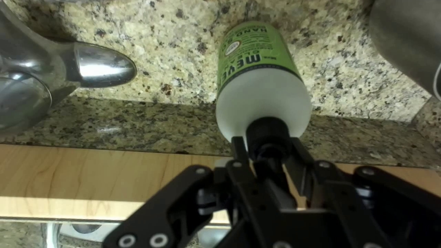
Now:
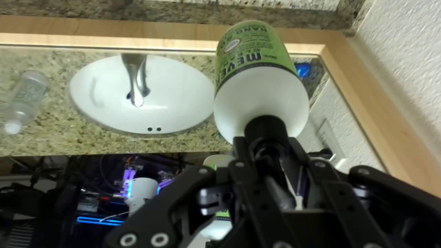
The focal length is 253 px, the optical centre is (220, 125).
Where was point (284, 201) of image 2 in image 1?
moved
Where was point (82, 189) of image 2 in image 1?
out of view
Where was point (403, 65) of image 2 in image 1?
out of view
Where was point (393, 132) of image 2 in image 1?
out of view
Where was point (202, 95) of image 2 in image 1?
hidden
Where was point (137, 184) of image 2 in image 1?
out of view
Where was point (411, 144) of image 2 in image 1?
out of view
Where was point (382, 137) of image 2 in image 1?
out of view
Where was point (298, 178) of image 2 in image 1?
on the gripper
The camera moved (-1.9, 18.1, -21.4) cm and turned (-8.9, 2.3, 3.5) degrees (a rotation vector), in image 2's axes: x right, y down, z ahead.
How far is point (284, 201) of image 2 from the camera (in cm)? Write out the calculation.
In image 1: it moved, so can't triangulate
Estimated depth ≈ 13.3 cm
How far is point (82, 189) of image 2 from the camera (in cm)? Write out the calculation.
In image 1: out of view, so can't triangulate
Estimated depth ≈ 143.0 cm
